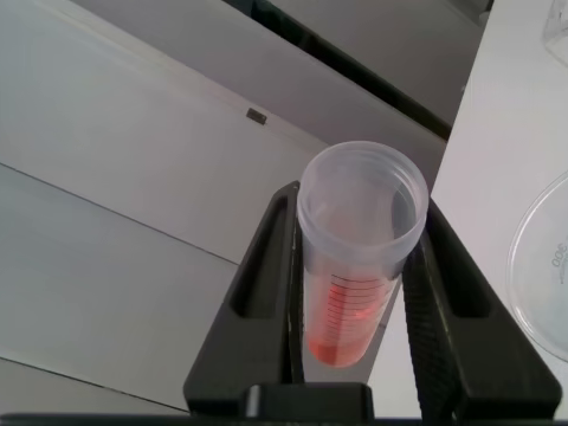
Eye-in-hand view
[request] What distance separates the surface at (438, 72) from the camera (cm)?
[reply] Maybe 151 cm.
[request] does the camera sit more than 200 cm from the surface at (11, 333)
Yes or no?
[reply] No
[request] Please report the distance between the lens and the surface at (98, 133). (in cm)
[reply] It's 87 cm away.
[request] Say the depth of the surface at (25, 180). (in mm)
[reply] 951 mm, roughly.
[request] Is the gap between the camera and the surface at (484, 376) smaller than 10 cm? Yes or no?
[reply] Yes
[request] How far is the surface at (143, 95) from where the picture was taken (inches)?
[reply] Its depth is about 32 in.
